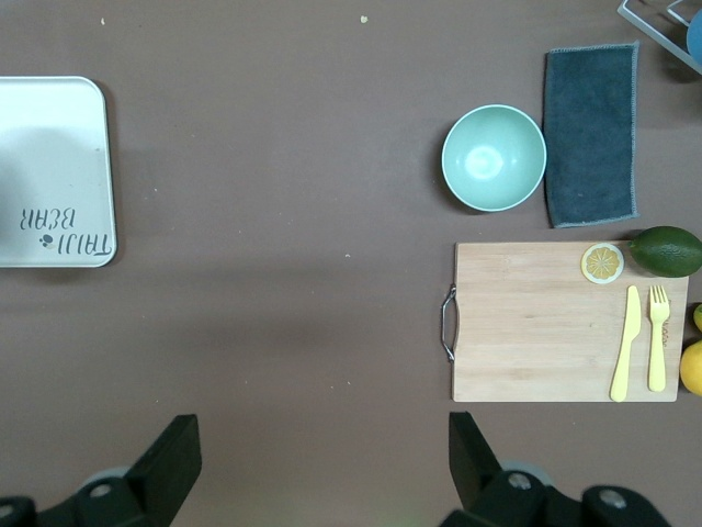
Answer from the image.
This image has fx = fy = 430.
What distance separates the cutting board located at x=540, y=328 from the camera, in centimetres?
61.1 cm
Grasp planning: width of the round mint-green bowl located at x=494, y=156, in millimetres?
130 mm
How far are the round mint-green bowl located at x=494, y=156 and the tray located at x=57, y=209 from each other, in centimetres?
62.6 cm
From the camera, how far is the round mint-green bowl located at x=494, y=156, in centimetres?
57.7 cm
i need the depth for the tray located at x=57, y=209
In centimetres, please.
61.1 cm
